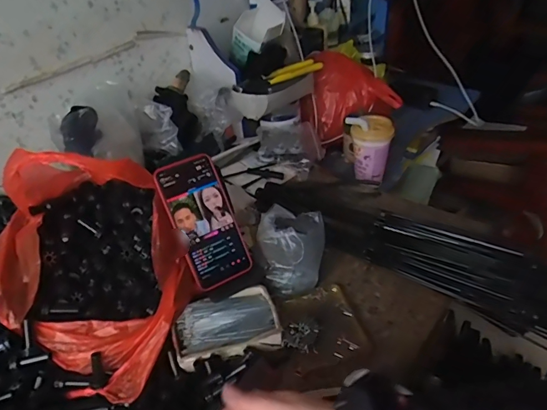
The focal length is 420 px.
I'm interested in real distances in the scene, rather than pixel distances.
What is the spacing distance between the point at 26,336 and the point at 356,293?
0.404m

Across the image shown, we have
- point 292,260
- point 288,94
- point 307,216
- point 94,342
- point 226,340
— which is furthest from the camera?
point 288,94

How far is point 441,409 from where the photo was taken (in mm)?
356

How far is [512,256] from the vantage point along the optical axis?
1.987 feet

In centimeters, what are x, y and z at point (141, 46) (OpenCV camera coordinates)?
(-25.5, -30.7, 81.8)

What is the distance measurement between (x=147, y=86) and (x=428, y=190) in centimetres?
74.8

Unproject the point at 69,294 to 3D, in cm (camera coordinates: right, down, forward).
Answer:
(-24.2, 10.6, 50.0)

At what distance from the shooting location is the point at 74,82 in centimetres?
74.5

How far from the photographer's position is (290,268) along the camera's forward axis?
0.574 metres

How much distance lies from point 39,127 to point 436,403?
722mm

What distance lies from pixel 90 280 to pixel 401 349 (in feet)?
1.277

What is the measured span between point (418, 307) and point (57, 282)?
0.452m

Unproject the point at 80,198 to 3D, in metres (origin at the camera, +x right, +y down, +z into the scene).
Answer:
(-0.262, -0.009, 0.574)

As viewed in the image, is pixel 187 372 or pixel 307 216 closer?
pixel 187 372

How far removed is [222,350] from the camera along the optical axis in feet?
1.615

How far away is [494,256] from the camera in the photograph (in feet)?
1.963

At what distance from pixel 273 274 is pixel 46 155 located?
0.317m

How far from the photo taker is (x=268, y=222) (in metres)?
0.610

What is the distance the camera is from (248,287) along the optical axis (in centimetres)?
56.4

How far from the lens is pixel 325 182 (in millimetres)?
820

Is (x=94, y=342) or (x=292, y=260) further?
(x=292, y=260)

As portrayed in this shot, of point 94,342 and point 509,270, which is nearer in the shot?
point 94,342

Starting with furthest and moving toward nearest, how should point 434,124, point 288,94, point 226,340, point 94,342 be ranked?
point 434,124 > point 288,94 > point 226,340 > point 94,342
